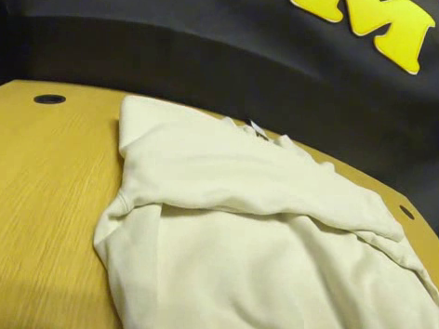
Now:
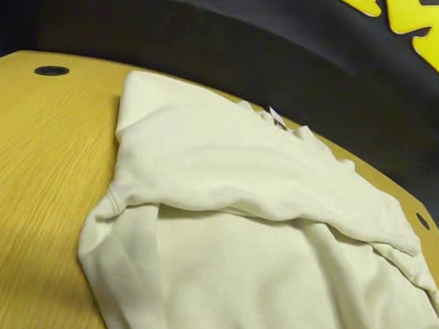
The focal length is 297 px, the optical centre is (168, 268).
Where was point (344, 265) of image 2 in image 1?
[329, 250]
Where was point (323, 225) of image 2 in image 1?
[305, 217]
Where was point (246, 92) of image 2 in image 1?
[228, 109]
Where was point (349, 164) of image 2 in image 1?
[328, 165]
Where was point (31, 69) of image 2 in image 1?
[29, 98]
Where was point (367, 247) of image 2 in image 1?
[351, 235]
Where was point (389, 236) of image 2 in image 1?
[371, 224]
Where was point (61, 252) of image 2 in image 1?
[88, 251]
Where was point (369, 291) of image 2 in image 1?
[356, 272]
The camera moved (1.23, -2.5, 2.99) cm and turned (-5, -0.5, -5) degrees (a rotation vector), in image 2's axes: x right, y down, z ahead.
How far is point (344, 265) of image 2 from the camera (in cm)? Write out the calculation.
In image 1: (329, 250)
Lens distortion: too large to triangulate
Depth ≈ 22.1 cm
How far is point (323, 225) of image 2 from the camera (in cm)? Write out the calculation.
In image 1: (305, 217)
Lens distortion: too large to triangulate
Depth ≈ 24.8 cm
